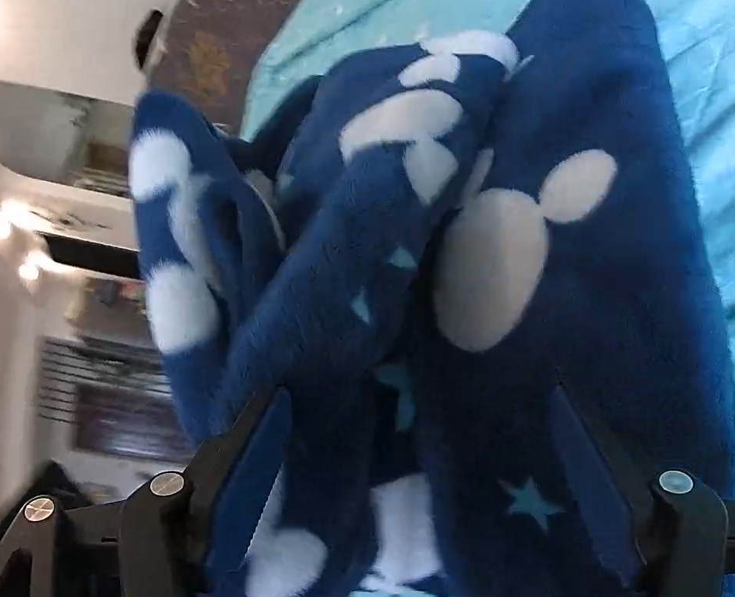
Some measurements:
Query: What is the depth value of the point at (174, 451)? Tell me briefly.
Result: It's roughly 4.46 metres from the lens.
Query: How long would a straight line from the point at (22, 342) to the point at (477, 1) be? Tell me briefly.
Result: Roughly 4.93 metres in a straight line.
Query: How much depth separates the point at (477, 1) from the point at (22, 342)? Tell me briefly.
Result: I'd say 3.44 metres.
